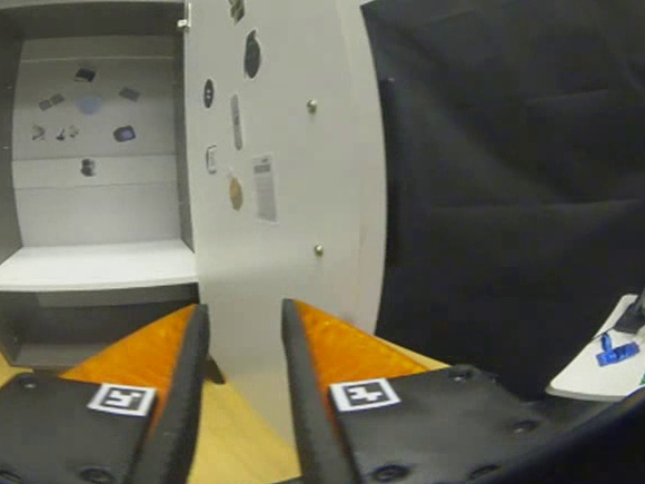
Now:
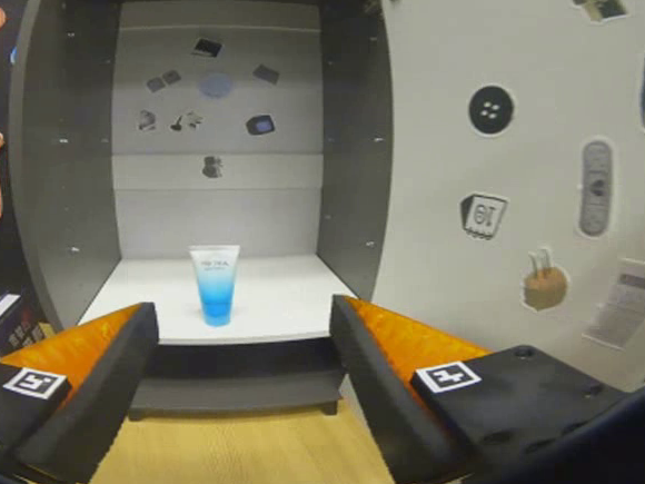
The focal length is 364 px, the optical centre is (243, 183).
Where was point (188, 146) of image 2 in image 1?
[69, 152]
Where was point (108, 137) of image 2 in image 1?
[9, 147]
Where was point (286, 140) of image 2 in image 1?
[144, 145]
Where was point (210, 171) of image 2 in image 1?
[86, 171]
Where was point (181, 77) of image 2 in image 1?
[64, 98]
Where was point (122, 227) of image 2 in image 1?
[22, 220]
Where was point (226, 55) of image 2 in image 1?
[99, 80]
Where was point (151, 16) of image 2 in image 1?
[44, 50]
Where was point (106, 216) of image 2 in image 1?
[7, 207]
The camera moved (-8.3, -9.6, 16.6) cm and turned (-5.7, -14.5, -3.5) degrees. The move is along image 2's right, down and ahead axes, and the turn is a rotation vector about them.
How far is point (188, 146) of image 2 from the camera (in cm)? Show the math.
Match in image 1: (69, 152)
Lens distortion: too large to triangulate
Depth by eye ≈ 62.2 cm
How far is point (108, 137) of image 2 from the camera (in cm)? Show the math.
Match in image 1: (9, 147)
Lens distortion: too large to triangulate
Depth by eye ≈ 57.9 cm
